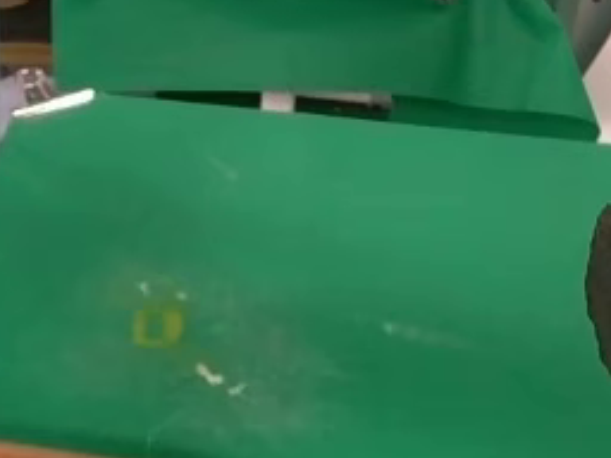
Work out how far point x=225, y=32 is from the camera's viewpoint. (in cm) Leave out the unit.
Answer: 138.8
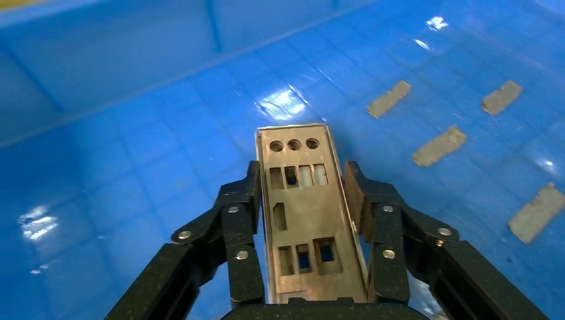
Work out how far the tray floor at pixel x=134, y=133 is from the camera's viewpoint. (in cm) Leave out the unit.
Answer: 21.6
